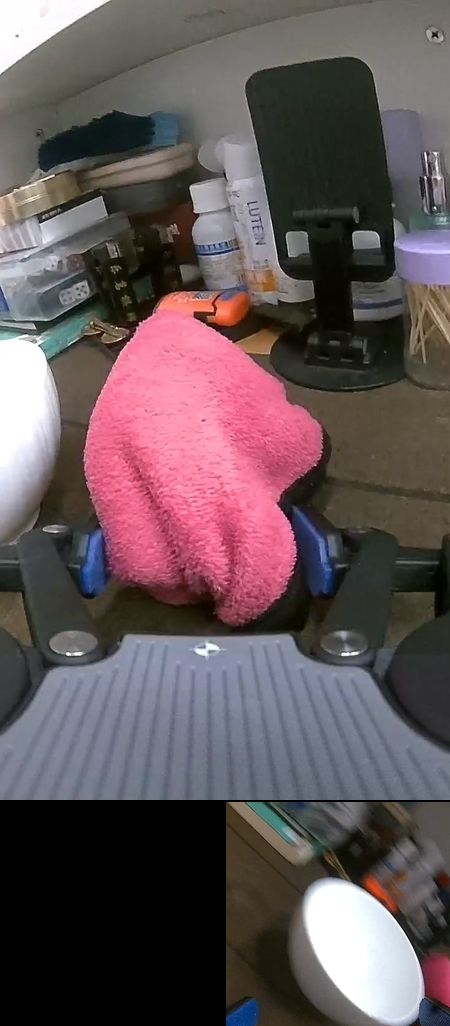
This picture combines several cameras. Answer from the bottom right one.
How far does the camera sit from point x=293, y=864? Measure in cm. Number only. 30
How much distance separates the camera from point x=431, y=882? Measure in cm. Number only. 40
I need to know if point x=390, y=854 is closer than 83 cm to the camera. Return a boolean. true
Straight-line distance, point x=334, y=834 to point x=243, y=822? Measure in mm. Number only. 120
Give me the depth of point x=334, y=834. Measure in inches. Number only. 13
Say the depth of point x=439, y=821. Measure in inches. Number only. 16
